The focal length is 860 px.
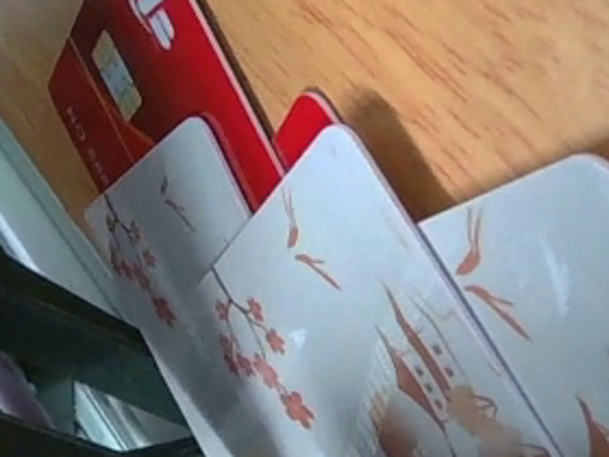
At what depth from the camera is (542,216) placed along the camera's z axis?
0.205ft

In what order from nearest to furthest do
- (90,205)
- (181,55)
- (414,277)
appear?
(414,277)
(181,55)
(90,205)

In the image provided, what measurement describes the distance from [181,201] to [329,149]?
37 millimetres

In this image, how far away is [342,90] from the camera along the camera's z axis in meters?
0.079

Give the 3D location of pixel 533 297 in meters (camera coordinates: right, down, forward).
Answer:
(0.018, 0.005, 0.065)

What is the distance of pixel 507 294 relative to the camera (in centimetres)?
6.7

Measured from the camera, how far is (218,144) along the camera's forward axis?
98mm

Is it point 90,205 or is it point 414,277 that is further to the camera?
point 90,205

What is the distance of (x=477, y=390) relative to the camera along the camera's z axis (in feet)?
0.242

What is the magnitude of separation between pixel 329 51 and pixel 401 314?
25 mm

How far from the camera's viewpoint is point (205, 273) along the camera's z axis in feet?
0.369

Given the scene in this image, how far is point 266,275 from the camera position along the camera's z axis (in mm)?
97

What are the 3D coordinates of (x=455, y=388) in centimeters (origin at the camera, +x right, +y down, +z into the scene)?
(1.4, 1.4, 7.6)

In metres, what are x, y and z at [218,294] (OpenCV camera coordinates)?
(-0.011, 0.009, 0.110)

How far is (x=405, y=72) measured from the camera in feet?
0.233

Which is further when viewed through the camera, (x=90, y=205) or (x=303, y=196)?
(x=90, y=205)

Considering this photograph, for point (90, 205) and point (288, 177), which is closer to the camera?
point (288, 177)

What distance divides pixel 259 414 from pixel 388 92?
0.056m

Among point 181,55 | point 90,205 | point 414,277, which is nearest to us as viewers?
point 414,277

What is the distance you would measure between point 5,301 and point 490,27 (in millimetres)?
104

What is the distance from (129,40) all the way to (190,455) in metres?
0.078

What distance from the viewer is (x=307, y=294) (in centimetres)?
9.1
